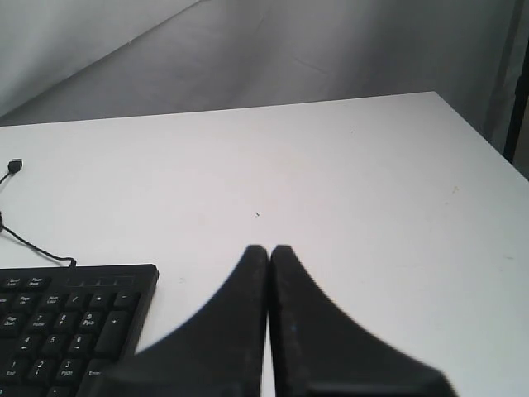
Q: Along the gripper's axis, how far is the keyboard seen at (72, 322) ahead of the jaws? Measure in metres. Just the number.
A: 0.143
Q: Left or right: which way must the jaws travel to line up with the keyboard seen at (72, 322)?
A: left
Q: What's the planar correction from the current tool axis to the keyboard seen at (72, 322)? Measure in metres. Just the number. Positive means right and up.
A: [-0.138, -0.124]
